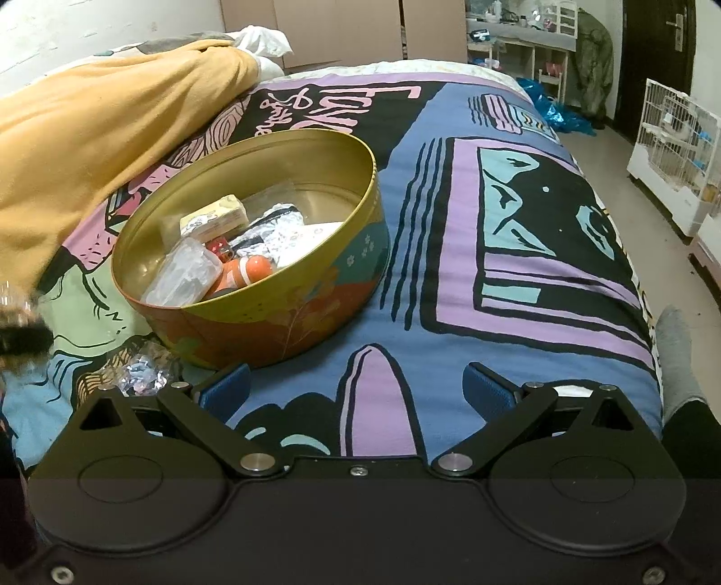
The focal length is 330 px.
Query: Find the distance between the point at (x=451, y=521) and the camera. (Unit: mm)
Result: approx. 40 millimeters
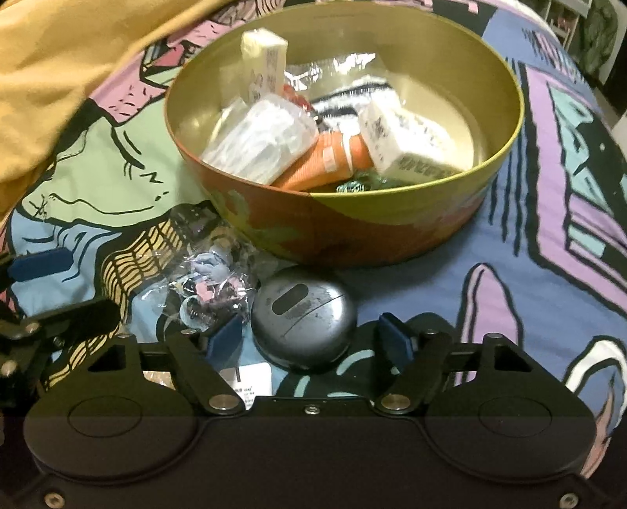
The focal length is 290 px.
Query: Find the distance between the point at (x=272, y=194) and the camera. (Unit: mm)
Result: approx. 132 millimeters
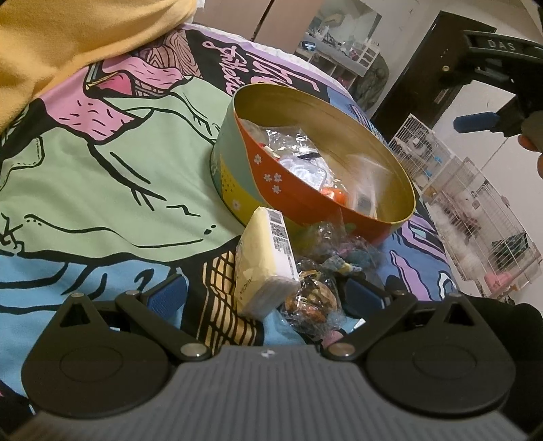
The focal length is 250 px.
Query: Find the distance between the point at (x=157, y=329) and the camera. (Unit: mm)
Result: approx. 69 millimeters
